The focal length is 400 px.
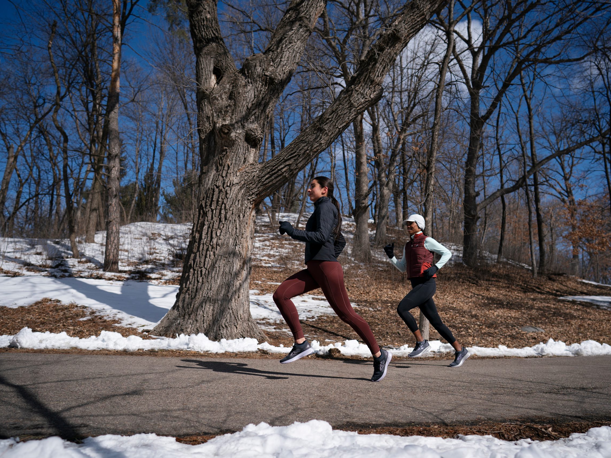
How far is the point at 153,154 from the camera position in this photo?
33.8m

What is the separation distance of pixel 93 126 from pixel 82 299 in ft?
47.5

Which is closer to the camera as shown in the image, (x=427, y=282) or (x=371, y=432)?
(x=371, y=432)

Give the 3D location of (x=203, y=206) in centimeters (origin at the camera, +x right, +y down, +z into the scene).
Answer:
(-152, -33, 605)

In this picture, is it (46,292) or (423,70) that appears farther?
(423,70)

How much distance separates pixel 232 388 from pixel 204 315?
2580mm

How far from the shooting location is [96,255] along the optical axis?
14654 mm

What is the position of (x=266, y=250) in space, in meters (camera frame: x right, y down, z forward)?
(-1.79, 0.97, 18.26)

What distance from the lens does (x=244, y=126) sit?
618 cm

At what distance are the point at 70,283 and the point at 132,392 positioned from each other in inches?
267

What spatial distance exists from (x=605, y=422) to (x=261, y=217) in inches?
1014

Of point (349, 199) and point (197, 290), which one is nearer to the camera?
point (197, 290)

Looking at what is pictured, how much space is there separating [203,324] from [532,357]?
5.34 meters

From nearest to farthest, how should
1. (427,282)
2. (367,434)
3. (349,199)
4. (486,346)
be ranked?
1. (367,434)
2. (427,282)
3. (486,346)
4. (349,199)

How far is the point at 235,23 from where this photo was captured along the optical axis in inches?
468

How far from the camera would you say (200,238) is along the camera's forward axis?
236 inches

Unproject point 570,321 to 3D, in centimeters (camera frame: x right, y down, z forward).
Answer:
(765, 266, 1123)

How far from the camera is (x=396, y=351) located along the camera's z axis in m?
6.23

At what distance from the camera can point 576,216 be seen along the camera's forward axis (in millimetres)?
28452

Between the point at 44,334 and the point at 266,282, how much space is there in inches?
290

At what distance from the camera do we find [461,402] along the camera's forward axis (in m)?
3.27

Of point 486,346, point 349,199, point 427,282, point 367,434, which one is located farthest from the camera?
point 349,199

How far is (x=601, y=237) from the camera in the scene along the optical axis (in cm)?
2657
